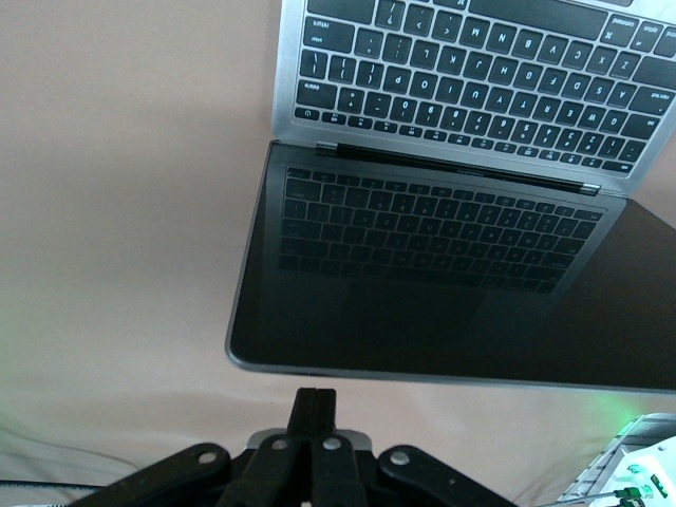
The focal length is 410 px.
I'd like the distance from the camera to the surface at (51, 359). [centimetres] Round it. 40 centimetres
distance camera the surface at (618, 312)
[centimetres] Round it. 19 centimetres
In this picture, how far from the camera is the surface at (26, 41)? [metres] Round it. 0.25 metres
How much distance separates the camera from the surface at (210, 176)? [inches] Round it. 12 inches
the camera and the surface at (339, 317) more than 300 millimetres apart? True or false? false
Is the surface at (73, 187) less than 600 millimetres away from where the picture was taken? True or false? true
